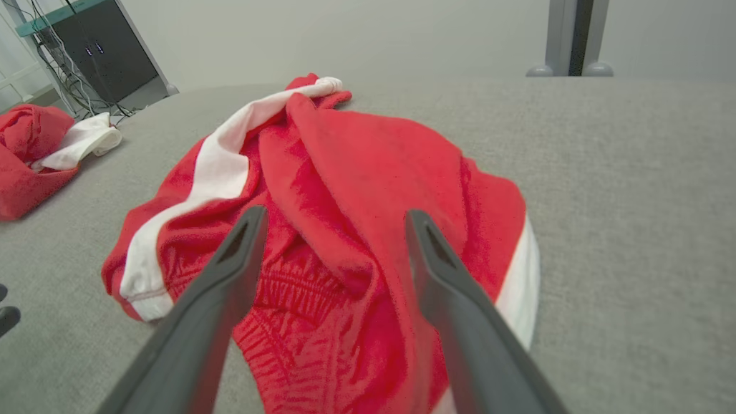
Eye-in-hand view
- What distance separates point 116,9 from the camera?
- 1486 mm
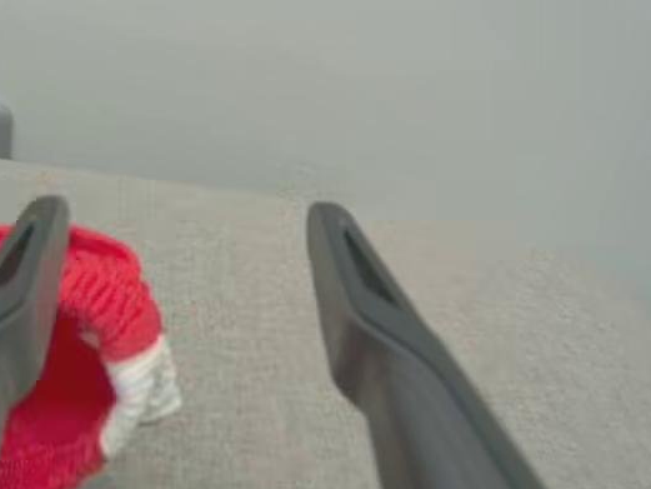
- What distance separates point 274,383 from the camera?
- 238 mm
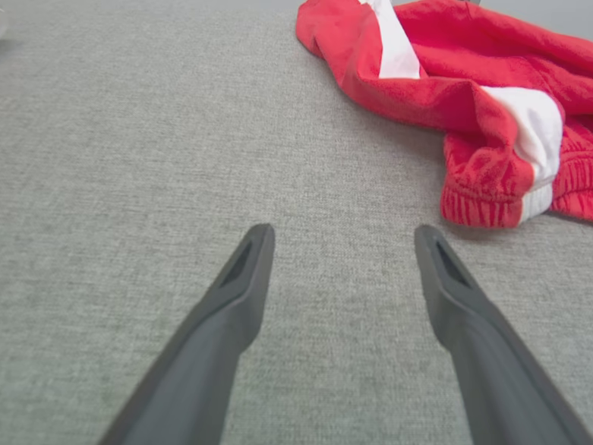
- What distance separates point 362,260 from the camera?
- 141 mm
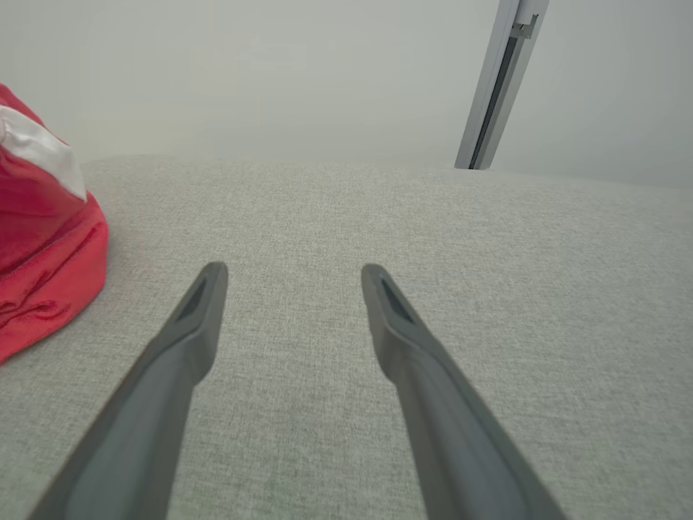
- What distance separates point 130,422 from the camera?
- 59 mm
